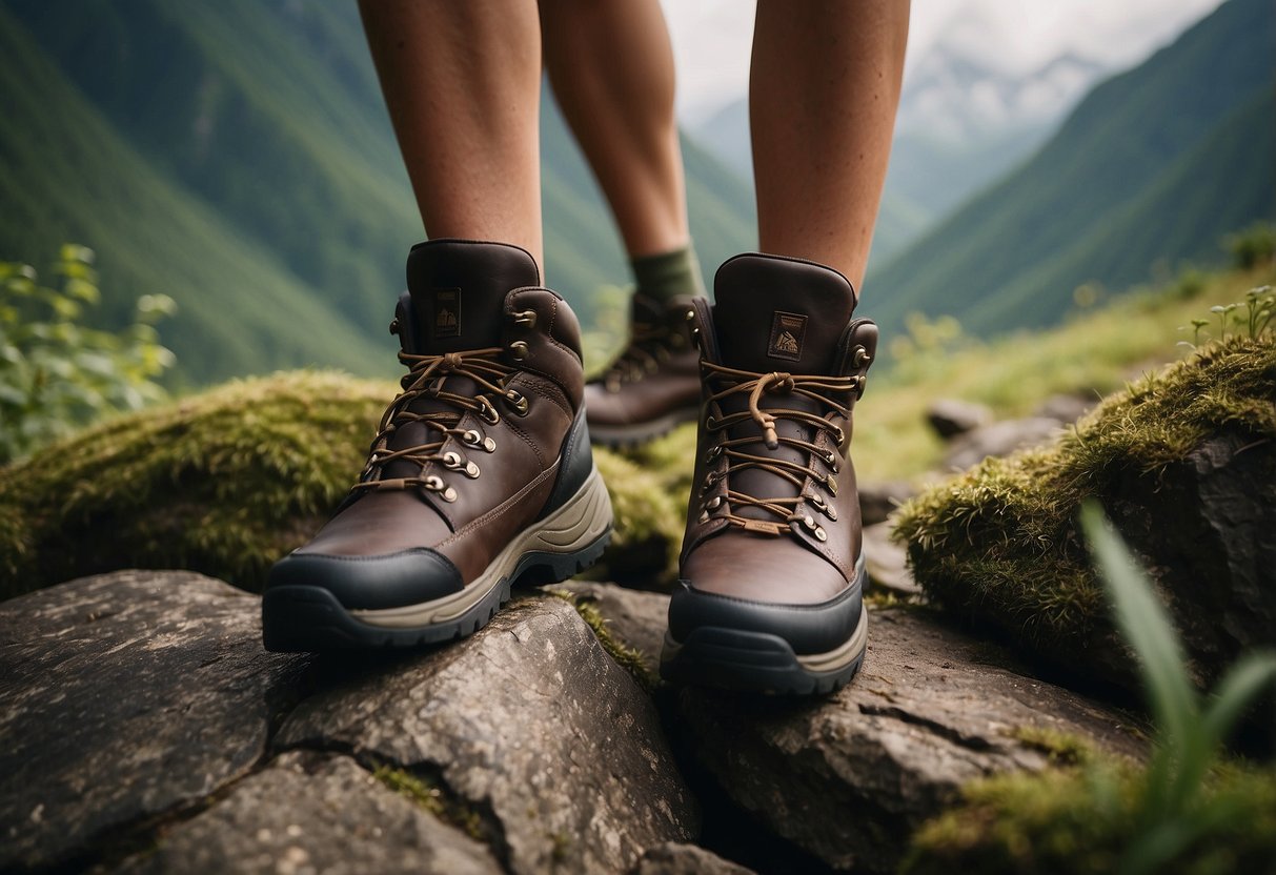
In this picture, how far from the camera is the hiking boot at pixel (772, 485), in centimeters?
51 cm
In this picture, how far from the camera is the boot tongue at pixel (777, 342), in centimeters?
53 cm
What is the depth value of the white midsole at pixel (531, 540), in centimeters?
54 cm
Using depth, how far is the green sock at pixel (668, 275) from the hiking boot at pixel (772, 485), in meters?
0.40 m
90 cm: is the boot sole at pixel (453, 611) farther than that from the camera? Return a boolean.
false
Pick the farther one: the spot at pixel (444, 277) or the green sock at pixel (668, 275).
the green sock at pixel (668, 275)
